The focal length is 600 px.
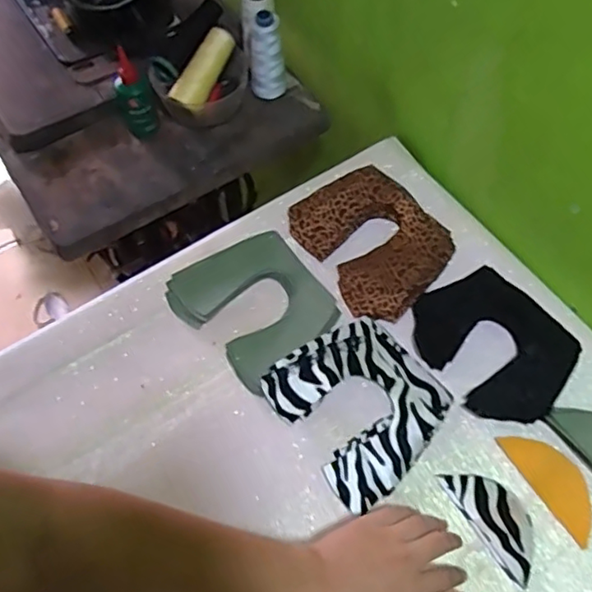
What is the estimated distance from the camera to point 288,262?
656mm

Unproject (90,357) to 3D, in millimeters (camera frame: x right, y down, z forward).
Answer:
(-212, 63, 617)

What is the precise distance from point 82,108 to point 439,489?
2.075 ft

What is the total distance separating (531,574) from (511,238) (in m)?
0.35

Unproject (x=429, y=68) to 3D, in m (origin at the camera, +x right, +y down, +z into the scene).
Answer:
(0.151, -0.256, 0.675)

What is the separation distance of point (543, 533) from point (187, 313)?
40.1 cm

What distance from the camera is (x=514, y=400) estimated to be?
584 millimetres

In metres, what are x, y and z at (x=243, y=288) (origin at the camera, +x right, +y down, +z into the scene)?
(-0.057, -0.009, 0.653)

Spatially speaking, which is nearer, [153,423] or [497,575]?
[497,575]

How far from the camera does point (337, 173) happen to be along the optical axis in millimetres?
721

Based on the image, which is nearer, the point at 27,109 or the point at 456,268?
the point at 456,268

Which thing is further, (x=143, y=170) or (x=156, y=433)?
(x=143, y=170)

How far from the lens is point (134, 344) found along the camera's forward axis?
2.052 feet

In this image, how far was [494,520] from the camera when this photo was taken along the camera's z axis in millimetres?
535

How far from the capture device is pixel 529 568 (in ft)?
1.70

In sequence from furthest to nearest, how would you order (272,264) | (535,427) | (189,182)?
1. (189,182)
2. (272,264)
3. (535,427)

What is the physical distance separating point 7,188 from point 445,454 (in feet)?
4.15

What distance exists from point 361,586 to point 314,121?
570mm

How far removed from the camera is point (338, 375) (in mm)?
596

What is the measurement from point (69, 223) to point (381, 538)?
50.5 centimetres

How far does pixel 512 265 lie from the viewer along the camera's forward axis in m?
0.67

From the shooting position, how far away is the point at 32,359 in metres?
0.61

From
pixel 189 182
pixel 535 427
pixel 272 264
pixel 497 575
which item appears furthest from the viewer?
pixel 189 182
